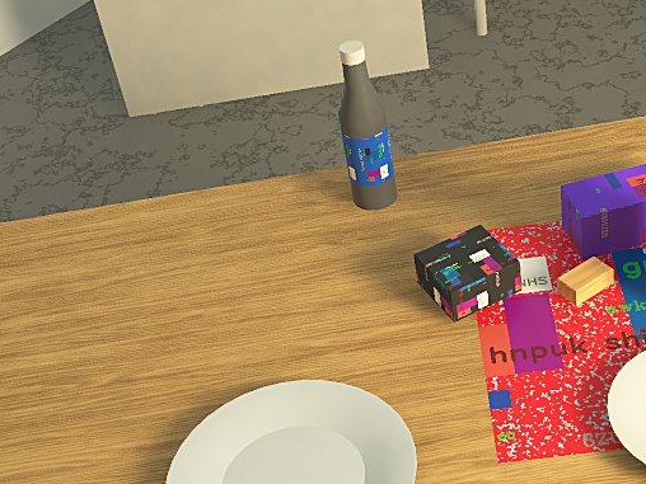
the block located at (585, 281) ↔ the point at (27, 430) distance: 0.66 m
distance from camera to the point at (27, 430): 1.42 m
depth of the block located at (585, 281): 1.43 m
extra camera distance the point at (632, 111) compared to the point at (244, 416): 1.43 m
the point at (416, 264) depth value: 1.48 m
